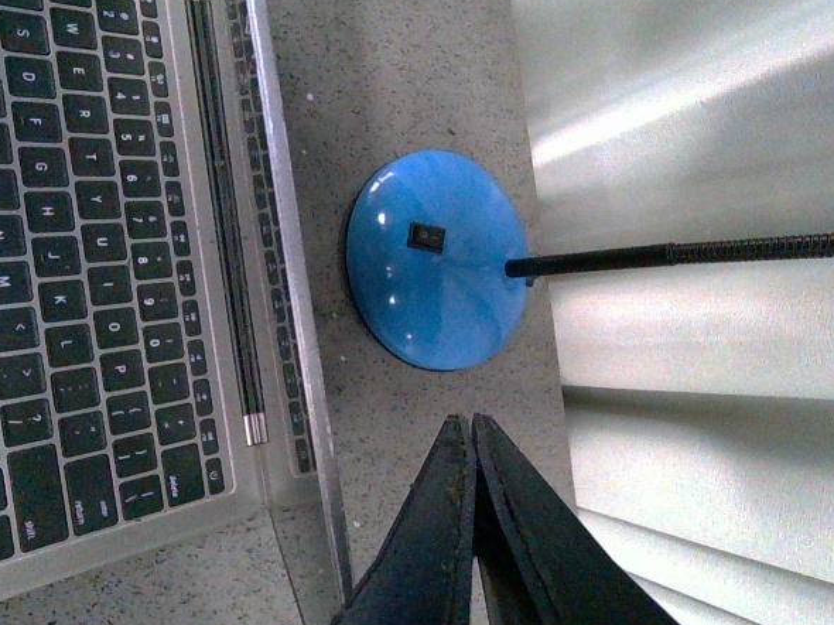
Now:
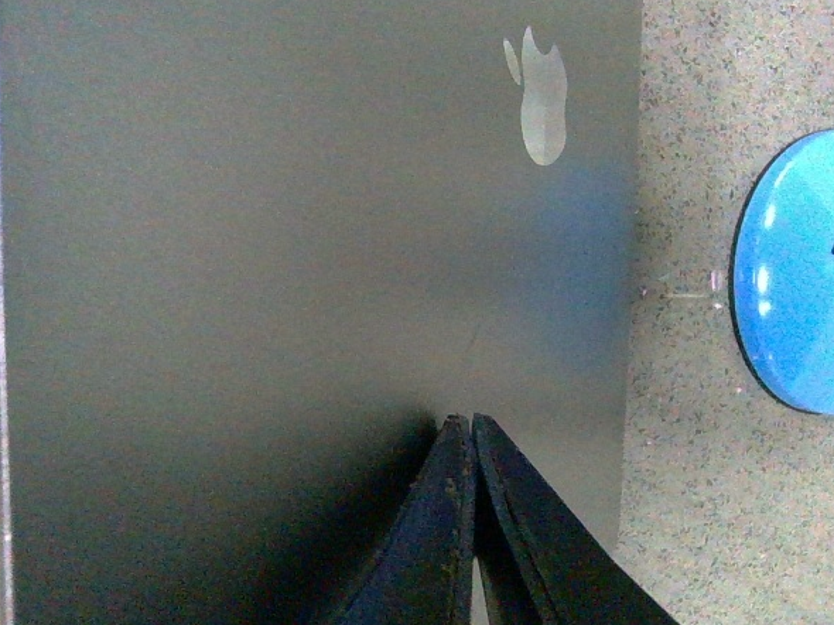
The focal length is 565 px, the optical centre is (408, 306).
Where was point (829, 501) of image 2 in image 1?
hidden
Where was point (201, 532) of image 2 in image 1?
out of view
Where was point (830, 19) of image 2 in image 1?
[398, 73]
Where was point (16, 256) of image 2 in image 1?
out of view
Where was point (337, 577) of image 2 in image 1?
out of view
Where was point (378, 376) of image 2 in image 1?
out of view
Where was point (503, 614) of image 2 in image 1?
on the gripper
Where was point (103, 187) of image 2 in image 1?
out of view
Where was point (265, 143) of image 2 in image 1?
out of view
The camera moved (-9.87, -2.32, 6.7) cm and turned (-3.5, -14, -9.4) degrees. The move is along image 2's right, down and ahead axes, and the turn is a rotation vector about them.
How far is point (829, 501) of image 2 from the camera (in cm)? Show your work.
Same point in image 1: hidden, so can't triangulate
Depth by eye ~ 29.1 cm
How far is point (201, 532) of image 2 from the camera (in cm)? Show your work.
Same point in image 1: out of view, so can't triangulate
Depth by eye ~ 6.8 cm
